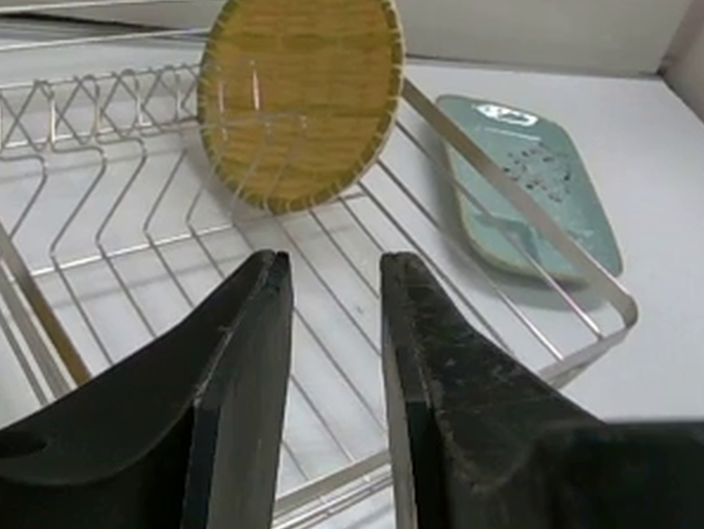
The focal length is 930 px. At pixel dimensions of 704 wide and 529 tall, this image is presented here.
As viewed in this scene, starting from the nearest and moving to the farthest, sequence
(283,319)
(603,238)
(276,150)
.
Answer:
(283,319), (276,150), (603,238)

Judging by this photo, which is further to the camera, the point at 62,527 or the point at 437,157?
the point at 437,157

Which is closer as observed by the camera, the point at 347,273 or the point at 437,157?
the point at 347,273

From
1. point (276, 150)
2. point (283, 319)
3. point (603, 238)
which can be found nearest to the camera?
point (283, 319)

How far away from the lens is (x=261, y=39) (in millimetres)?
634

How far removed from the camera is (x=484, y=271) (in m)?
0.691

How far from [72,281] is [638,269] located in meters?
0.451

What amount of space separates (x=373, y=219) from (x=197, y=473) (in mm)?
619

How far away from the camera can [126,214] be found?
2.003 ft

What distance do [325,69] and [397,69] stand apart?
6.4 cm

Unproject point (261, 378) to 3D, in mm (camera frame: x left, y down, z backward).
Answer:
(11, 14, -119)

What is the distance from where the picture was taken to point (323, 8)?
1.958ft

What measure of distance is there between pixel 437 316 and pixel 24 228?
1.666 feet

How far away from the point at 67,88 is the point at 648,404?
47.5 cm

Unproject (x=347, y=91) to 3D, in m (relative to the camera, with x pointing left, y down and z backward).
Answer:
(0.003, -0.113, -0.595)

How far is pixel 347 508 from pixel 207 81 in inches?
12.33

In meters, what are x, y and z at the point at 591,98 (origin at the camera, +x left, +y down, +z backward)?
(-0.252, -0.175, -0.961)

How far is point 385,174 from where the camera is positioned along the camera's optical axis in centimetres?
73.8

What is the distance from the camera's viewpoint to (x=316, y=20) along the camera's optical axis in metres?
0.604

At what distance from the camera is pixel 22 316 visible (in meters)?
0.455

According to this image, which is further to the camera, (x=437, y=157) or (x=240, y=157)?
(x=437, y=157)

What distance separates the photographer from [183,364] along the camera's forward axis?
0.319 feet

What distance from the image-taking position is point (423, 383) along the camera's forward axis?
0.092 m
